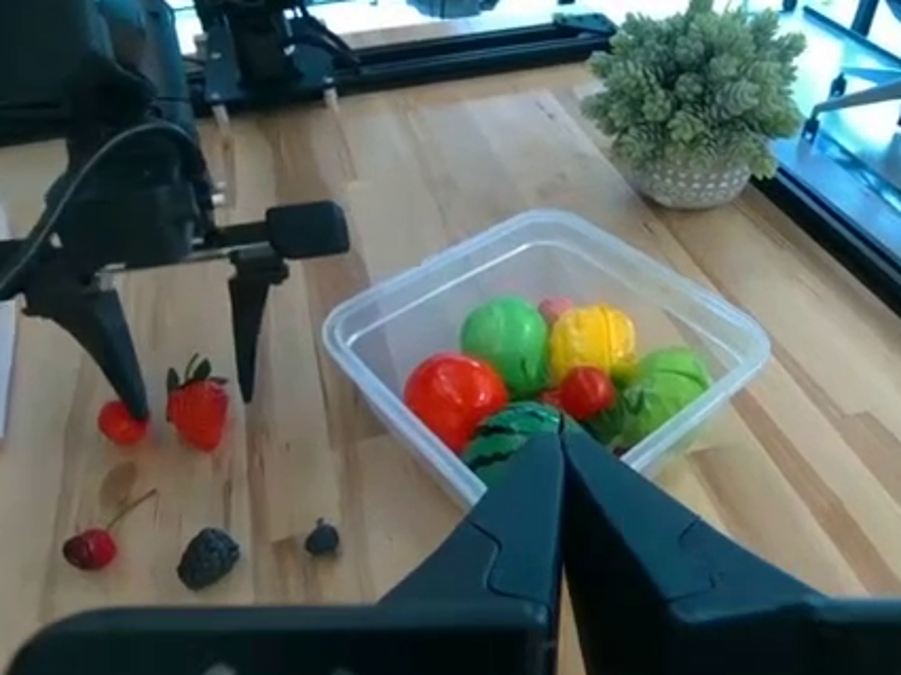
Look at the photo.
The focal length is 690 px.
Viewing this image upside down (turned, not mirrored), which side of the small red tomato @ column 584, row 386 is the berry @ column 119, row 426 on, right or left?
Answer: right
Viewed in portrait after an anticlockwise quarter-turn, does the strawberry @ column 199, row 398 lie toward the bottom or top?
Answer: bottom
Hauling the small red tomato @ column 584, row 386 over to the blackberry @ column 208, row 557, which side of the small red tomato @ column 584, row 386 is the leading side, left or right?
Answer: left
